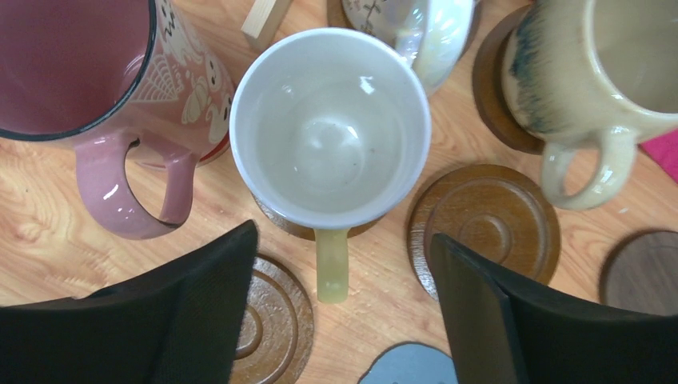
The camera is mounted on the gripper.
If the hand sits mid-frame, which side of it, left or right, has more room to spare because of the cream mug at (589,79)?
left
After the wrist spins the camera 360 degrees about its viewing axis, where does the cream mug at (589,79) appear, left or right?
right
